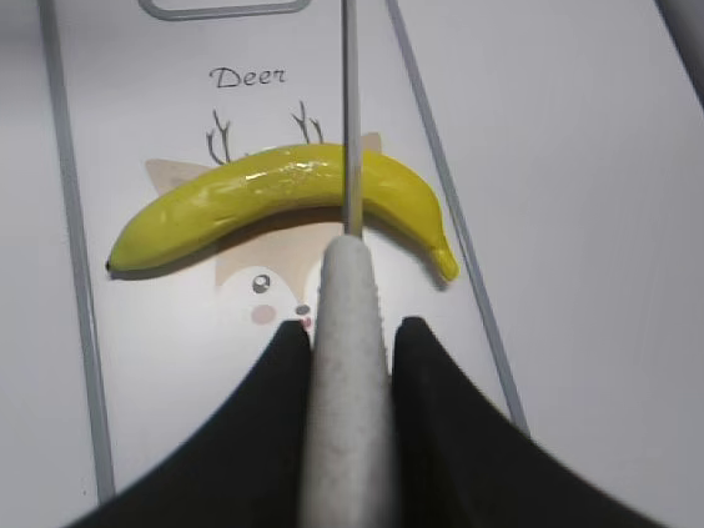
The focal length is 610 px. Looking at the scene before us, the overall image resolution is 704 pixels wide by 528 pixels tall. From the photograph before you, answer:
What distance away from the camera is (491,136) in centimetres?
38.6

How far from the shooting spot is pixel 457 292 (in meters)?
0.35

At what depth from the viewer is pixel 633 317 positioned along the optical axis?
0.37 metres

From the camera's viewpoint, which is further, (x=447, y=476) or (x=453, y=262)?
(x=453, y=262)

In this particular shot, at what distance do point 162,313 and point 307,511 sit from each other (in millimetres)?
256

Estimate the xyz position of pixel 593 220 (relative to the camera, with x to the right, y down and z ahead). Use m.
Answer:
(0.151, -0.027, 0.382)

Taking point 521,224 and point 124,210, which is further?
point 521,224

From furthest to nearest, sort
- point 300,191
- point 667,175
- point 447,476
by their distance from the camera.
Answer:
point 667,175
point 300,191
point 447,476

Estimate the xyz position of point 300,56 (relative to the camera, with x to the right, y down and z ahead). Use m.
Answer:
(-0.032, -0.129, 0.378)

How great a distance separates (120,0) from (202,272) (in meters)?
0.18

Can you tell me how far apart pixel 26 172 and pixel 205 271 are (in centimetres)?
11.2

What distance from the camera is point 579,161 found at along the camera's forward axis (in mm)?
391

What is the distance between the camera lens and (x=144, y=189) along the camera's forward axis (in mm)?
340

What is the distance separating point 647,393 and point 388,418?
0.31 meters

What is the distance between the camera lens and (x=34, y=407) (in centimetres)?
30.7

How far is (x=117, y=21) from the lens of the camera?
36.7 cm

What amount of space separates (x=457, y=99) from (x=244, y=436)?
13.58 inches

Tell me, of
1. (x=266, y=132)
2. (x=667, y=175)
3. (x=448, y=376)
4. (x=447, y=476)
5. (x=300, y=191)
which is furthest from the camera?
(x=667, y=175)

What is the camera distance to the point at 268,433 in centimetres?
8.1

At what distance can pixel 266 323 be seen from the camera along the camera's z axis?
329 millimetres

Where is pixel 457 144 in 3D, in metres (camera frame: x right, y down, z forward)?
(0.066, -0.075, 0.382)

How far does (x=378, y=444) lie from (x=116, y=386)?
0.25 metres
